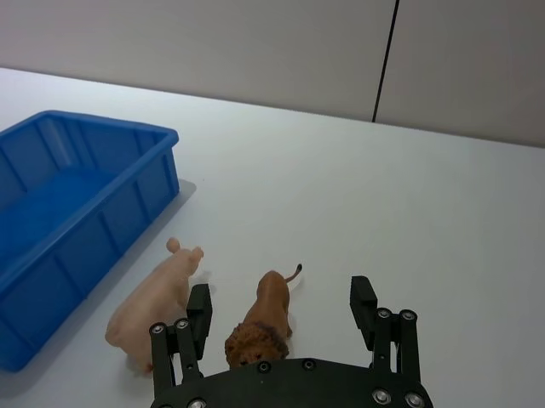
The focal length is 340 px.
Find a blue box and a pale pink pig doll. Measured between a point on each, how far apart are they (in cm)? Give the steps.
Blue box: pixel (86, 178), depth ≈ 39.9 cm
Pale pink pig doll: pixel (157, 299), depth ≈ 21.9 cm
Difference in the image plane ≈ 17.4 cm
Depth difference = 39.9 − 21.9 = 18.0 cm
Total distance = √(difference in the image plane² + depth difference²) = √(17.4² + 18.0²) = 25.0 cm
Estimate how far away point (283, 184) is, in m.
0.395
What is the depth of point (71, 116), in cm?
37.3
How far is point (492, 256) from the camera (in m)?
0.308
